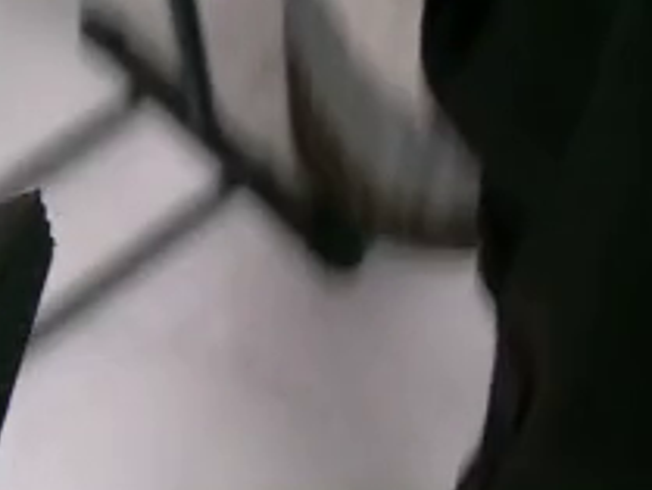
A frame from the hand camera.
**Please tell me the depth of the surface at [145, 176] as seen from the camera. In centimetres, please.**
Approximately 95.6 cm

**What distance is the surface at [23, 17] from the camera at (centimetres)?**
Approximately 105.4 cm

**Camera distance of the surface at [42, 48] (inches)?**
Approximately 40.7 in

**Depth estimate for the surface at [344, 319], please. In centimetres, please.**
Approximately 87.9 cm

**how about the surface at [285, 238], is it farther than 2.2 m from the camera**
No

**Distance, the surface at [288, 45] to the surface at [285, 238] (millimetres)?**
Approximately 177 mm

